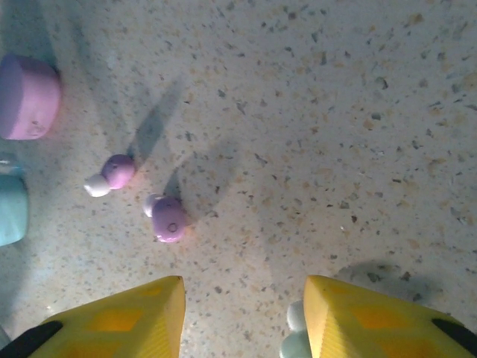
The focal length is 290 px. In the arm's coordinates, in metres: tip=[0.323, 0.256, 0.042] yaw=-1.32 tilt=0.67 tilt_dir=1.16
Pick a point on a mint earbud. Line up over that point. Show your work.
Mint earbud: pixel (297, 337)
Spot straight below the gripper: (283, 262)
Error right in the picture ≈ 0.007 m
Error up in the picture ≈ -0.031 m
Picture right, in the arm's axes = (cos(yaw), sin(yaw)) = (cos(-1.32), sin(-1.32)) = (0.248, -0.969)
Picture up, in the arm's axes = (-sin(yaw), cos(yaw)) = (0.969, 0.248)
Move = error right × picture right + error up × picture up = 0.007 × (0.248, -0.969) + (-0.031) × (0.969, 0.248) = (-0.028, -0.014) m
Target = tip + move = (0.323, 0.256) + (-0.028, -0.014) = (0.295, 0.242) m
Length of the move = √((-0.028)² + (-0.014)²) = 0.031 m
Lined up before moving (within 0.02 m)? 0.031 ≥ 0.02, so no
